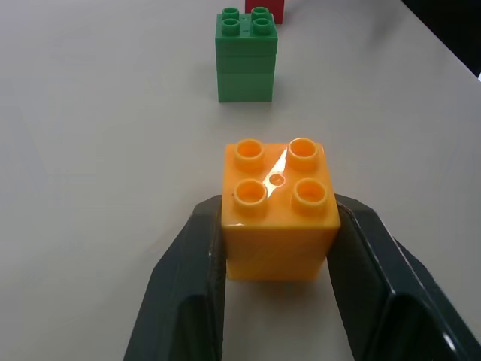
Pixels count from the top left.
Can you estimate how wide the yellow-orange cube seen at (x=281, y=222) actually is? about 1.2 in
